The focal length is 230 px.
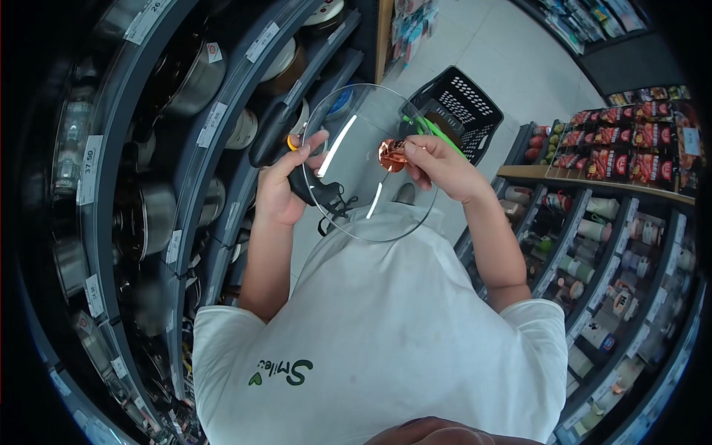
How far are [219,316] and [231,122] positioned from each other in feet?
1.27

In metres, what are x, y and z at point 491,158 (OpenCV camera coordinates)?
(0.873, -0.451, 1.361)

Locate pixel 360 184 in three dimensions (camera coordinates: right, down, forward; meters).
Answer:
(-0.031, -0.269, 1.528)

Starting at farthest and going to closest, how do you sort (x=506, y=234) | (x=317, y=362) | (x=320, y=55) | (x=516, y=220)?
(x=516, y=220)
(x=320, y=55)
(x=506, y=234)
(x=317, y=362)

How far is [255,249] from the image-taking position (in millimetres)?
310

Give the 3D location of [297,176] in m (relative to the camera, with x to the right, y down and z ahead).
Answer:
(-0.092, -0.064, 0.297)

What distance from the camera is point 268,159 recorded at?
0.27 metres

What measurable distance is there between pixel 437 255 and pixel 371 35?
0.93m

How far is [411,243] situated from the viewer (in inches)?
14.57

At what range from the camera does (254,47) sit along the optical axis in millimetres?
319

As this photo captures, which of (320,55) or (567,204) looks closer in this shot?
(320,55)

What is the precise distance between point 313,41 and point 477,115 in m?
0.93

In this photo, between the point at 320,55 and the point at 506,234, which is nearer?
the point at 506,234

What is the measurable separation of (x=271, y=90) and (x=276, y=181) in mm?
518

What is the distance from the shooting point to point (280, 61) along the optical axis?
1.607 ft

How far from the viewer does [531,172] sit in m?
1.00

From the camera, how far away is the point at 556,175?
2.547ft

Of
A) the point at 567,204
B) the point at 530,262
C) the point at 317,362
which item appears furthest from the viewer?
the point at 530,262

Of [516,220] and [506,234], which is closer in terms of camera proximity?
[506,234]

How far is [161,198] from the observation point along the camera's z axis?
1.191 feet

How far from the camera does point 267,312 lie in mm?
342

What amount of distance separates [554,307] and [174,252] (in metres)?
0.78

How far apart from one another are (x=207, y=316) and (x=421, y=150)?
0.38 meters
